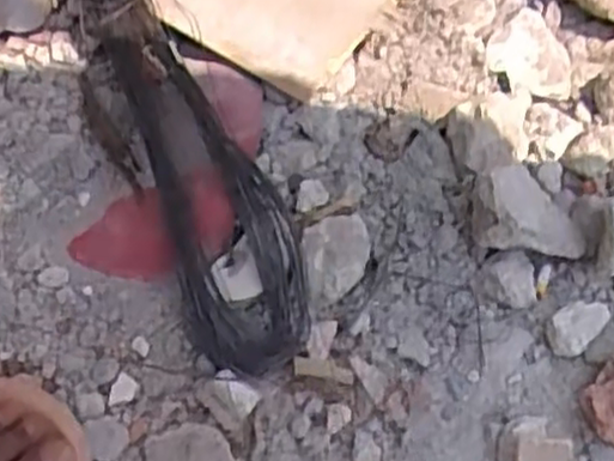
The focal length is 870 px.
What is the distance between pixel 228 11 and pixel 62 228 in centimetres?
20.2

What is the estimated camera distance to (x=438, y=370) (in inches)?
22.37

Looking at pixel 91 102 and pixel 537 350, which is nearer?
pixel 537 350

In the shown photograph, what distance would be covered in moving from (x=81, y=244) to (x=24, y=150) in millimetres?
95

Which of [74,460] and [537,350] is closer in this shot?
[74,460]

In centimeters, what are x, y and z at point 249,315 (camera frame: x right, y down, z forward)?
(-3.7, 5.6, 58.3)

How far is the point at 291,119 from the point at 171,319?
17.3cm

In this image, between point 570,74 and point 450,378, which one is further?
point 570,74

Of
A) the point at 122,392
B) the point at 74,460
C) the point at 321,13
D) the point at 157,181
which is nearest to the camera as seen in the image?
the point at 74,460

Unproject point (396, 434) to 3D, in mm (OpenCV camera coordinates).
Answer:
(56, 127, 550)

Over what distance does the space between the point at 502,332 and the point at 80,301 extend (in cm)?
28.3

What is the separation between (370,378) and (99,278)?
19.6cm

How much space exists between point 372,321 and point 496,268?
0.093 meters

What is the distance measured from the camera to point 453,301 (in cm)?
59.1

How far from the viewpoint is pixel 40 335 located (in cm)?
58.6

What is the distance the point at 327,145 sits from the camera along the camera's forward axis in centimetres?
64.6

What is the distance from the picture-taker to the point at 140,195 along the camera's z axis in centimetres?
63.2

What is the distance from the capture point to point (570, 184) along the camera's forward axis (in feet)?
2.068

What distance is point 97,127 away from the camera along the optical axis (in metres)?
0.661

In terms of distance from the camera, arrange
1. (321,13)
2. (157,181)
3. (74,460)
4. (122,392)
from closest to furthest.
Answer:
(74,460) → (122,392) → (157,181) → (321,13)

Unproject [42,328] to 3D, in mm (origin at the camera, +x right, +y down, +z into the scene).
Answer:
(-173, 64, 590)

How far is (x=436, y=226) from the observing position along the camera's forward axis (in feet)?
2.023

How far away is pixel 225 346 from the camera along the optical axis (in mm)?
569
